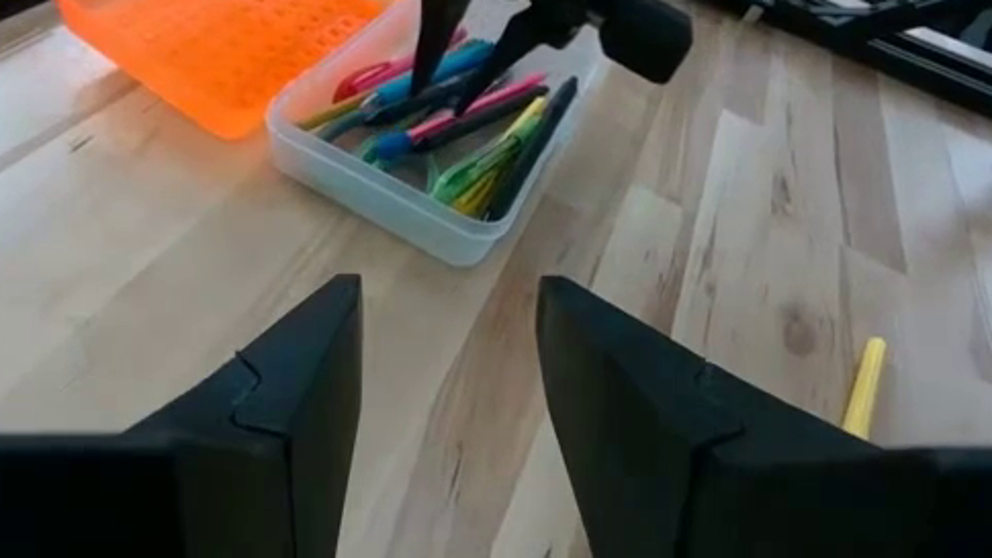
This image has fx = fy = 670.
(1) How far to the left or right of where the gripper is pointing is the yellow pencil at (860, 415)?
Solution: My estimate is 20.8cm to the right.
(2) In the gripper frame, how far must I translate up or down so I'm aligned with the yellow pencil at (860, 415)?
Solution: You'd move 14.9cm down.
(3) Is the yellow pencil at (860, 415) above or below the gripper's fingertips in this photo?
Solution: In the photo, the yellow pencil at (860, 415) is below the gripper's fingertips.
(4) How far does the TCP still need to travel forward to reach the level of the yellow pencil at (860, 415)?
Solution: Approximately 16.1cm.
